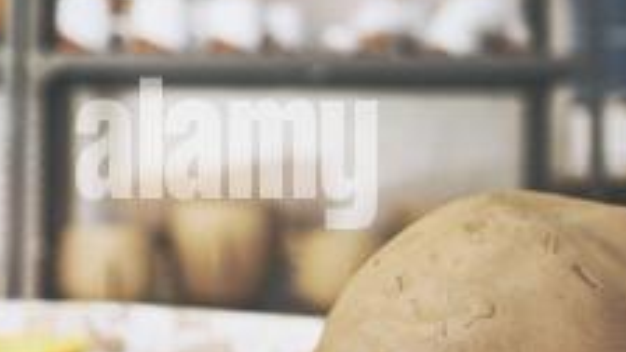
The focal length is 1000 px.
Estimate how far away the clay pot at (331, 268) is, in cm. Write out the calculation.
Opposite edges: (286, 244), (378, 244)
Actual size ≈ 17.2 cm
Size in the image = 378 − 286 = 92 px
Distance from the camera = focal length × actual size ÷ size in the image = 1000 × 17.2 ÷ 92 = 187.0 cm
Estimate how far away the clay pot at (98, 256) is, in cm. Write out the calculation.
Opposite edges: (57, 263), (151, 263)
Actual size ≈ 17.3 cm
Size in the image = 151 − 57 = 94 px
Distance from the camera = focal length × actual size ÷ size in the image = 1000 × 17.3 ÷ 94 = 184.0 cm
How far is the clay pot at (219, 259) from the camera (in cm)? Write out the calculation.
Opposite edges: (218, 200), (218, 305)
Actual size ≈ 20.1 cm
Size in the image = 305 − 200 = 105 px
Distance from the camera = focal length × actual size ÷ size in the image = 1000 × 20.1 ÷ 105 = 191.4 cm
